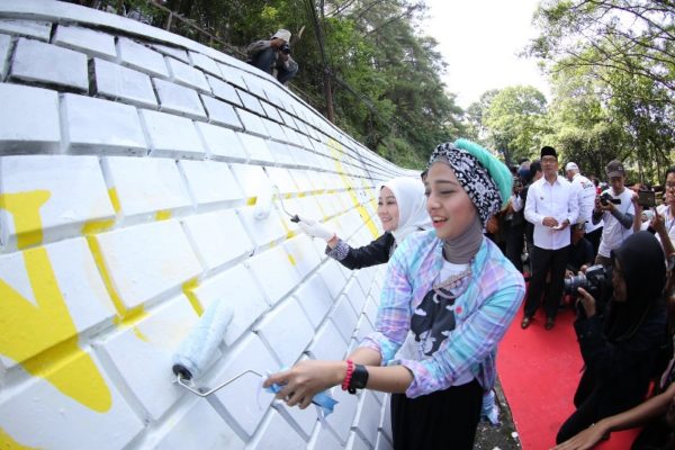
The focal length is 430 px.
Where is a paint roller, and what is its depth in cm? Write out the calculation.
Pixel: (206, 350)
Opposite edges: (185, 339), (332, 411)
Apparent size = √((332 - 185)² + (411 - 339)²) = 164 px
Real size ≈ 35.8 cm
Distance from the camera = focal length × real size / apparent size = 430 × 35.8 / 164 = 93.9 cm
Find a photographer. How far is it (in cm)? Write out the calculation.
Pixel: (619, 333)
Opposite edges: (567, 439), (648, 234)
Apparent size = √((648 - 567)² + (439 - 234)²) = 220 px
Real size ≈ 93.2 cm
Distance from the camera = focal length × real size / apparent size = 430 × 93.2 / 220 = 182.2 cm
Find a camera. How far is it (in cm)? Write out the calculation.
Pixel: (588, 280)
Opposite edges: (565, 288), (611, 273)
Apparent size = √((611 - 565)² + (288 - 273)²) = 48 px
Real size ≈ 22.9 cm
Distance from the camera = focal length × real size / apparent size = 430 × 22.9 / 48 = 205.1 cm
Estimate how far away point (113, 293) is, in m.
0.862
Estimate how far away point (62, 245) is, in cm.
82.9
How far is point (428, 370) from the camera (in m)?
1.194
